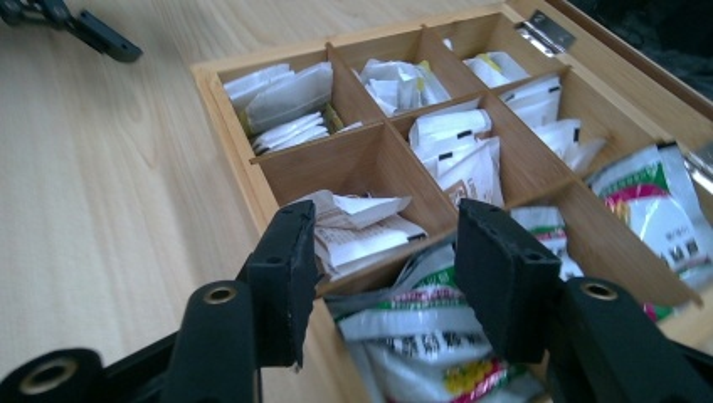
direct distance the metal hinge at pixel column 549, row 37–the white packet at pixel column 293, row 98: 18.2 centimeters
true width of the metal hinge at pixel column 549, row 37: 2.1 centimeters
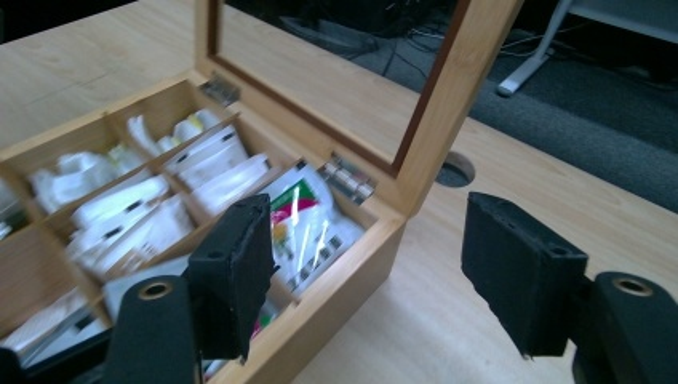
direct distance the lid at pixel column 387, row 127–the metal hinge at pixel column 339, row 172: 16.4 centimeters
